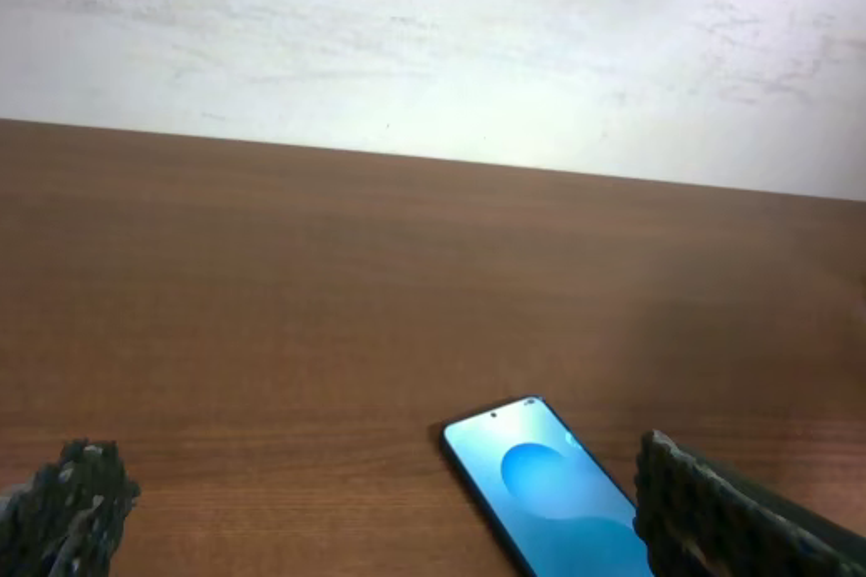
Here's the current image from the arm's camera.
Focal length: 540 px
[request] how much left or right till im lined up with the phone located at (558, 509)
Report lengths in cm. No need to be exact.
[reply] Right: 9 cm
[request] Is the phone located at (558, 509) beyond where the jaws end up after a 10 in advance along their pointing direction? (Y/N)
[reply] N
